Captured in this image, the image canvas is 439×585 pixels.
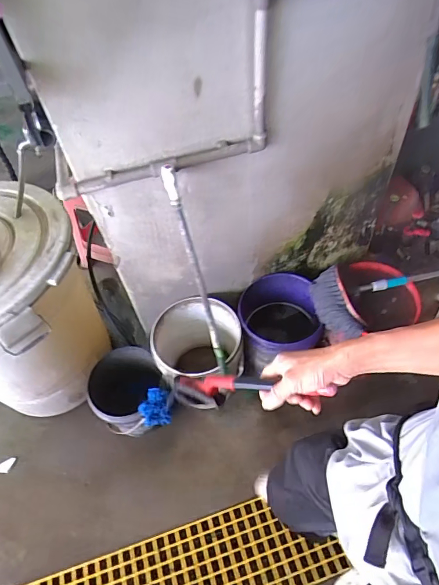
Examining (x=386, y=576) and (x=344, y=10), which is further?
(x=344, y=10)

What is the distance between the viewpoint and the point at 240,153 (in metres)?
0.971

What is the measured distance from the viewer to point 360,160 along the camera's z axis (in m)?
1.160

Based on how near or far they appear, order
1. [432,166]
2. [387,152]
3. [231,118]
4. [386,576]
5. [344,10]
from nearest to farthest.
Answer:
1. [386,576]
2. [344,10]
3. [231,118]
4. [387,152]
5. [432,166]

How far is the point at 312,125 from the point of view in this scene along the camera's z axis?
3.342ft

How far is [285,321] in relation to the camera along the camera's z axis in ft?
4.895

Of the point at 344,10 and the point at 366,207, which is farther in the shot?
the point at 366,207

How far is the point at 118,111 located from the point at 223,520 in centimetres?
121.0

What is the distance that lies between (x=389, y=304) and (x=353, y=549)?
2.947ft

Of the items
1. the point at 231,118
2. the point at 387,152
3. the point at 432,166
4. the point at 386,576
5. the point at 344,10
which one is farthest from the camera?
the point at 432,166

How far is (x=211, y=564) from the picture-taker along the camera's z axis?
1192 mm

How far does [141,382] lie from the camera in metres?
1.261

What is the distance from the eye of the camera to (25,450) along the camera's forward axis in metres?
1.415

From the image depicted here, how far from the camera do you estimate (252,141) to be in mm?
965

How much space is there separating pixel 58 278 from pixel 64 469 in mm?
734

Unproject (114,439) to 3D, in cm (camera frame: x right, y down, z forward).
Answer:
(-36.8, 51.3, 138.8)

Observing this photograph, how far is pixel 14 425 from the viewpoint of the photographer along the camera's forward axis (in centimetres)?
144.9

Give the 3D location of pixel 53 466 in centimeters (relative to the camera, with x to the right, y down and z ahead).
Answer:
(-57.2, 59.9, 136.8)

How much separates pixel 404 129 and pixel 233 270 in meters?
0.645

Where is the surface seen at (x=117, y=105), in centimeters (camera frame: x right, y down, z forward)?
(-21.9, -39.9, 85.0)

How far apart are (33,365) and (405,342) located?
41.11 inches

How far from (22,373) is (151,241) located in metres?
0.555
